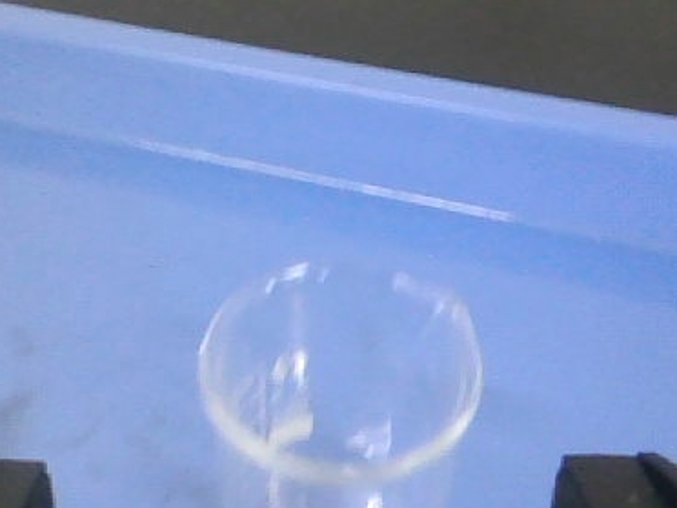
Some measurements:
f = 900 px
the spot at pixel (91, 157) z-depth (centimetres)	28
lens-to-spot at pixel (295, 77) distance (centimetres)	27
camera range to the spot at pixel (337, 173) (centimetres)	28
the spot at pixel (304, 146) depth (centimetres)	28
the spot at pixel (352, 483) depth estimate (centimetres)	16
